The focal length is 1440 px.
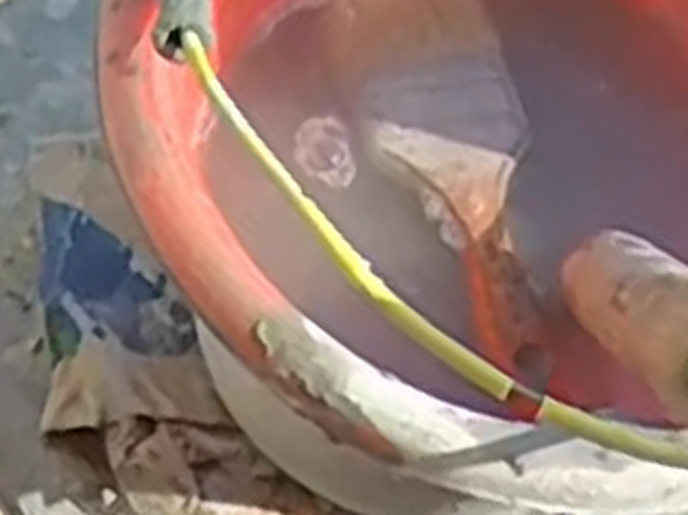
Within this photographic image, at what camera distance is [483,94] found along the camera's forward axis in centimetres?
55.1

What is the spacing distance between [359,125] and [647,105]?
0.130 m

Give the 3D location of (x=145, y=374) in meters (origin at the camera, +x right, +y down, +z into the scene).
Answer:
(-0.079, 0.046, 0.566)

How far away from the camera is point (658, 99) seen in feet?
1.941

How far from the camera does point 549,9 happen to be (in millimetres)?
603

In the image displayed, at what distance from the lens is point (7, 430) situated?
0.587 meters

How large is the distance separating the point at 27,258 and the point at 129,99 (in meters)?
0.222

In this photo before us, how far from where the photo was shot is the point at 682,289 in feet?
1.331

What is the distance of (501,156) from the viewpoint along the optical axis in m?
0.544

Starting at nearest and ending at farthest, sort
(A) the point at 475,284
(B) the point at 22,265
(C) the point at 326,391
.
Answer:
(C) the point at 326,391
(A) the point at 475,284
(B) the point at 22,265

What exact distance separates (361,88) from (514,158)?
0.063m

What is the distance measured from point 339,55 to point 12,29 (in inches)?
8.15

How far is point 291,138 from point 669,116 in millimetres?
157

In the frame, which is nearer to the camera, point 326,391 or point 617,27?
point 326,391

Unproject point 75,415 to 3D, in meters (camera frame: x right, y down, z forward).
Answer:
(-0.105, 0.062, 0.559)

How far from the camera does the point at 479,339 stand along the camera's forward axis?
0.503 metres

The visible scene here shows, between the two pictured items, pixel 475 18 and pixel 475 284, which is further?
pixel 475 18

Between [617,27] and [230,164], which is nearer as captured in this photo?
[230,164]

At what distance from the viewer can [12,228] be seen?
632 millimetres

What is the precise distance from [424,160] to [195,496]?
0.512 ft

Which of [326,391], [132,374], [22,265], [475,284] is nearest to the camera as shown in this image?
[326,391]

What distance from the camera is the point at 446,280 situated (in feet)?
1.690

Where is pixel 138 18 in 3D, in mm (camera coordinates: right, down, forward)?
(-61, -71, 422)
